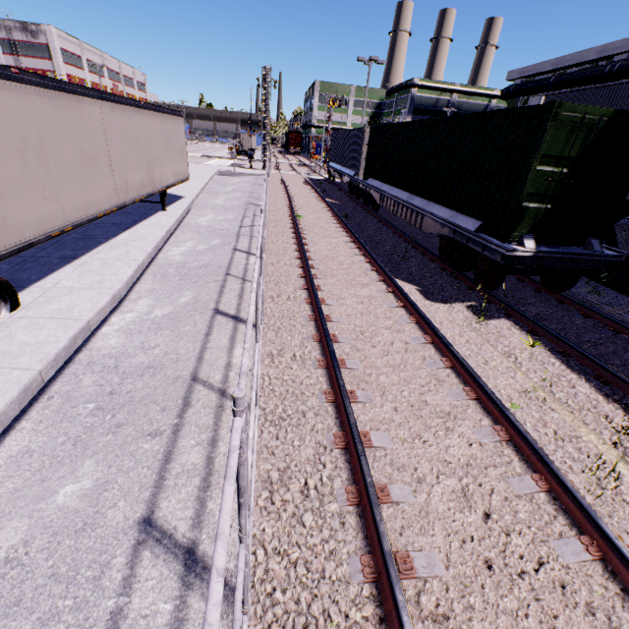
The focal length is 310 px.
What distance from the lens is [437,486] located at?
331 cm

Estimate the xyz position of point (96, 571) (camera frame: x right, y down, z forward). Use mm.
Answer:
(-1771, 2091, 2559)

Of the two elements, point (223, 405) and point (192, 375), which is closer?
point (223, 405)

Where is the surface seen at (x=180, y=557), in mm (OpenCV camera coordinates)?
(-1148, 2082, 2691)

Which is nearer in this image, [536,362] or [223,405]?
[223,405]

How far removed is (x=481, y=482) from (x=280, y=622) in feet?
7.76

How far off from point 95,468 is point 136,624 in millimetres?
1603

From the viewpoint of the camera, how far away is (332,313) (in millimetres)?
6488

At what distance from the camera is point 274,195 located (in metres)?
19.8

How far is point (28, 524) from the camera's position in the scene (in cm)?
283

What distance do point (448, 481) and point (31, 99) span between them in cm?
907

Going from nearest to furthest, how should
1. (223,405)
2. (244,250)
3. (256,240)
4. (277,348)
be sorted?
(223,405) → (277,348) → (244,250) → (256,240)

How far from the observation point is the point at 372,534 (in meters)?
2.76

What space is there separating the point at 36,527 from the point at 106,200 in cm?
799

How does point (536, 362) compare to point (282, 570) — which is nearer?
point (282, 570)

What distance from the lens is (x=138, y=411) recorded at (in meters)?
4.22

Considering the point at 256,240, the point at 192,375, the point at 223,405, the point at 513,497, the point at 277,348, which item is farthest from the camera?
the point at 256,240

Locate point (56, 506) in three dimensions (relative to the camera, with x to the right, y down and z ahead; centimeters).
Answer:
(-244, 182, 298)

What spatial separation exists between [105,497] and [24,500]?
2.74 feet

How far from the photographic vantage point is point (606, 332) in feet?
22.3

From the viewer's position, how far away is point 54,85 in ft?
20.6

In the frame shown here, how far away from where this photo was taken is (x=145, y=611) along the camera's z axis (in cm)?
237

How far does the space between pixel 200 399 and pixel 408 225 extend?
1332 centimetres
